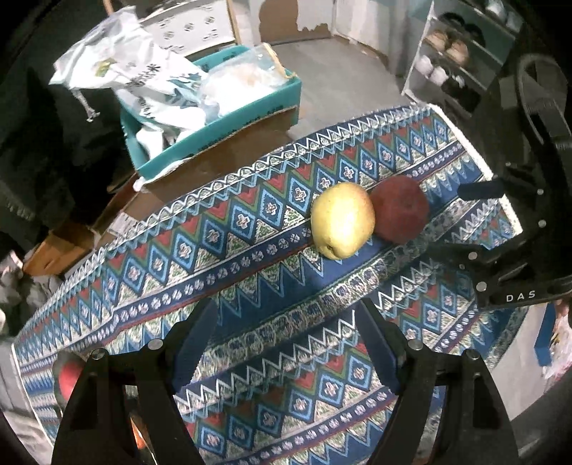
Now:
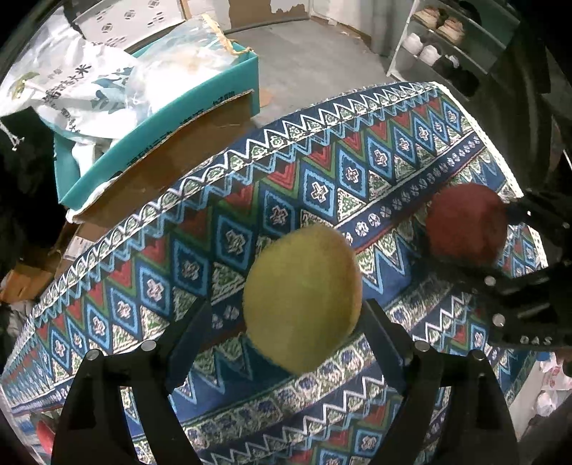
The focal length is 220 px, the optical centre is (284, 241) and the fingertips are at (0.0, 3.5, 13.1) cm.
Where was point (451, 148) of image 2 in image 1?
[438, 151]
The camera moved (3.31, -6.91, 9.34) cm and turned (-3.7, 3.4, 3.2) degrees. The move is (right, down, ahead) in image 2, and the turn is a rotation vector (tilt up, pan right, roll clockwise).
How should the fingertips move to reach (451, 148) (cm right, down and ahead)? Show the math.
In image 1: (438, 151)
Lens distortion: too large to triangulate
Depth by eye ~ 17.9 cm
Right of the camera ~ 18.9 cm
Down from the camera ~ -10.5 cm
From the fingertips = (right, down, depth) - fingertips = (18.9, -10.5, 17.9) - (0.0, 3.5, 13.1) = (18.9, -14.0, 4.8) cm
Is that point where the fingertips would close? no
